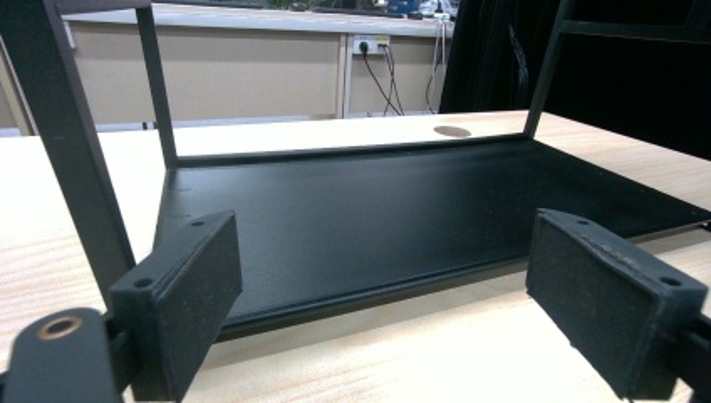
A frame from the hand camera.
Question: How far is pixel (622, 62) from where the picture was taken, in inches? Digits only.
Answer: 38.8

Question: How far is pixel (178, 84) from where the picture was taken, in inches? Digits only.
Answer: 48.2

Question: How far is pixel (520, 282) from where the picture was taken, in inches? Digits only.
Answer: 7.8

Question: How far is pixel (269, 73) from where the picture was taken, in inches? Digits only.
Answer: 51.8

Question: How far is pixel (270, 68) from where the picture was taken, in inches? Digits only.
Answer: 51.5

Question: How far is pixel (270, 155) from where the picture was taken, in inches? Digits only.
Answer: 11.3

